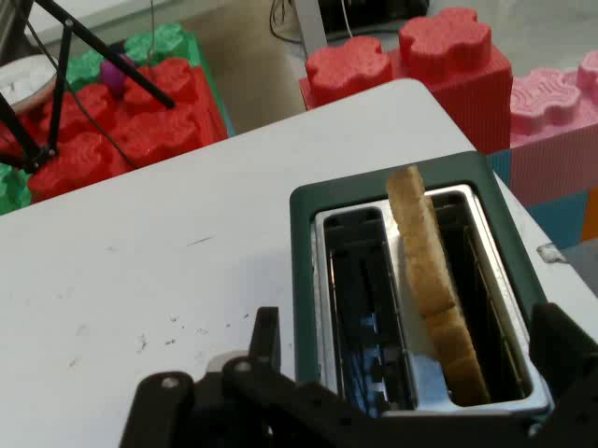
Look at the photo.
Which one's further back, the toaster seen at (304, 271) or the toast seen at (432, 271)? toaster
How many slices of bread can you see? Just one.
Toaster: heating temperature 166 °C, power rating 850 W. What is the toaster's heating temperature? 166 °C
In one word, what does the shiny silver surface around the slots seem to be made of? Metal
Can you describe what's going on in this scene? A dark green toaster with a silver top sits on a white table, with a slice of bread resting at one of its slots. Dark gripper parts reach in from the bottom of the view. Large, colorful toy-like building blocks stand around the table in the background.
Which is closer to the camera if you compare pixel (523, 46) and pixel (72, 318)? pixel (72, 318)
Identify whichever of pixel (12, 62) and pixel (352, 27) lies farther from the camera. pixel (352, 27)
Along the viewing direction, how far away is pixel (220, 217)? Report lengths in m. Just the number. 0.599
